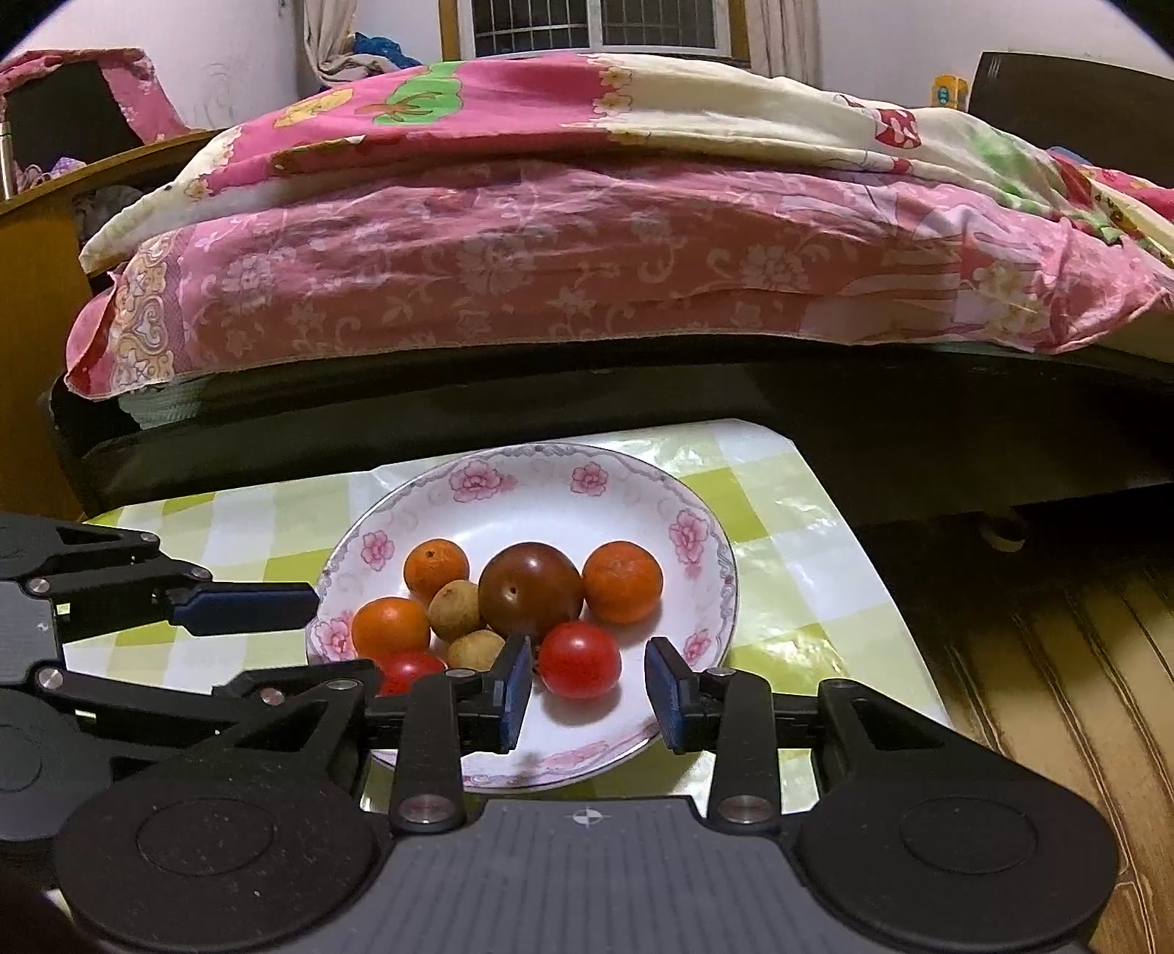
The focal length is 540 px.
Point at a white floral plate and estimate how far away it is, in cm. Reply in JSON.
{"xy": [705, 558], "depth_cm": 22.5}
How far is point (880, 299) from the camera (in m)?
0.291
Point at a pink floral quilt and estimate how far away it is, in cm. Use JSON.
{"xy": [588, 243], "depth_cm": 27.6}
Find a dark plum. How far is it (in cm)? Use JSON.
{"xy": [530, 591], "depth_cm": 20.3}
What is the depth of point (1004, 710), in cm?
43.6
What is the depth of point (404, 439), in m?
0.323
